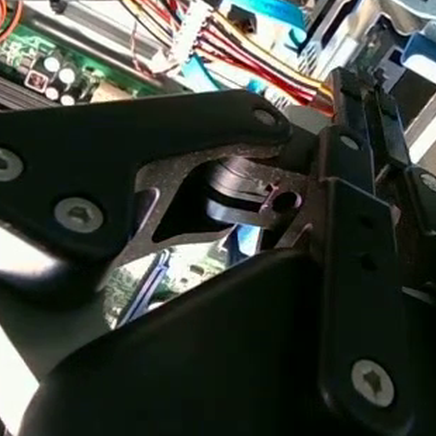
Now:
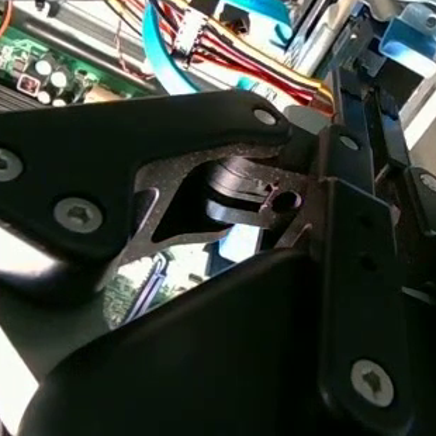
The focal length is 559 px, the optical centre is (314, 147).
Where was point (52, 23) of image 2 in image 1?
[60, 20]
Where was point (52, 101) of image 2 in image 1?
[60, 98]
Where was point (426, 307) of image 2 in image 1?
on the gripper
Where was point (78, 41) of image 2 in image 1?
[86, 38]
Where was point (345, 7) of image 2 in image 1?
[366, 18]
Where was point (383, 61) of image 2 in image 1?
[402, 71]
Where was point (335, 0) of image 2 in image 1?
[352, 9]
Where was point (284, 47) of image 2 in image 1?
[297, 50]
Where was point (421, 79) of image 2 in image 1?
out of view
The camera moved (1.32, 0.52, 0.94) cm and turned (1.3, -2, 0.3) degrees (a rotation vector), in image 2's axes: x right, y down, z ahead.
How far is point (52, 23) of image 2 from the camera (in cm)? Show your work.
Same point in image 1: (60, 20)
Lens distortion: small
With the camera's turn undone = (60, 20) rotated by (-1.3, 2, -0.3) degrees = (84, 36)
Parallax in x = 84 - 52 = 32 px
Pixels from centre = 84 - 314 = -230 px
Depth = (focal length * move right - pixels from centre * move ahead) / parallax = (559 * 1.32 - (-230) * 0.94) / 32 = (737.88 - (-216.2)) / 32 = 954.08 / 32 = 29.8 cm
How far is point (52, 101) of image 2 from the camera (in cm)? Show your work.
Same point in image 1: (60, 98)
Lens distortion: small
With the camera's turn undone = (60, 98) rotated by (-1.3, 2, -0.3) degrees = (83, 113)
Parallax in x = 83 - 52 = 31 px
Pixels from centre = 83 - 314 = -231 px
Depth = (focal length * move right - pixels from centre * move ahead) / parallax = (559 * 1.32 - (-231) * 0.94) / 31 = (737.88 - (-217.14)) / 31 = 955.02 / 31 = 30.8 cm
